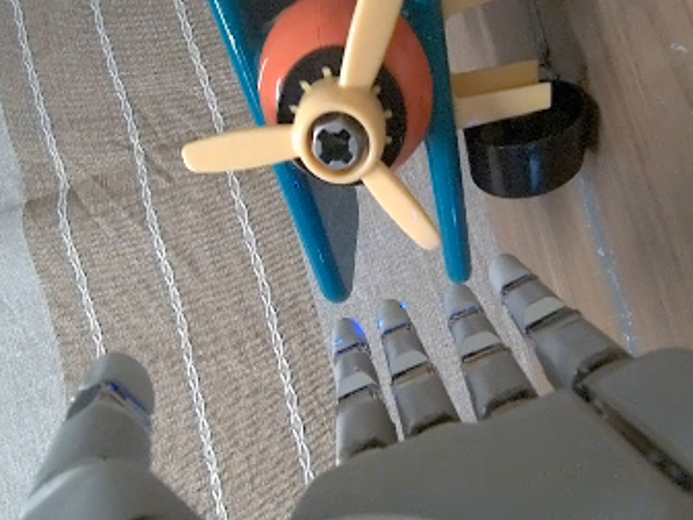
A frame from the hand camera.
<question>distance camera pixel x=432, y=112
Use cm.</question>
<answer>~21.0 centimetres</answer>
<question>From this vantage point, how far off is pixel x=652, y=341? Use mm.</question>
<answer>~210 millimetres</answer>
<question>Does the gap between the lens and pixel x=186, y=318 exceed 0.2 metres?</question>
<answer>yes</answer>
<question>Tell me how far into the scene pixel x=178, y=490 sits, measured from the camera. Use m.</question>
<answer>~0.509 metres</answer>
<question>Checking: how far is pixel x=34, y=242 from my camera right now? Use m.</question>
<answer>~0.594 metres</answer>
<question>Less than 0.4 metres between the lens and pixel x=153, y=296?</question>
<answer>no</answer>
